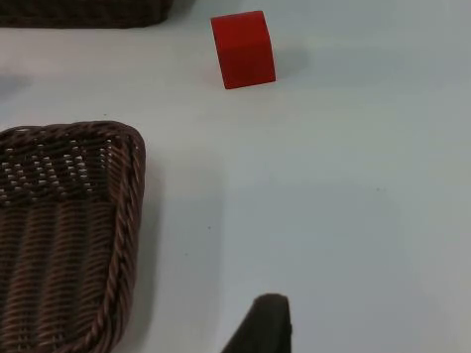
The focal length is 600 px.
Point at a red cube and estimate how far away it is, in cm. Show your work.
Position in the image: (241, 34)
Edge pixels: (237, 14), (251, 85)
Apparent size = sqrt((251 - 237)^2 + (85 - 14)^2) = 72 px
True size: about 6.5 cm
Distance from the camera = focal length * true size / apparent size = 600 * 6.5 / 72 = 54.2 cm
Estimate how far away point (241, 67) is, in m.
0.550
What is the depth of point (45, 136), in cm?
45.5
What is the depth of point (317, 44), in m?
0.606
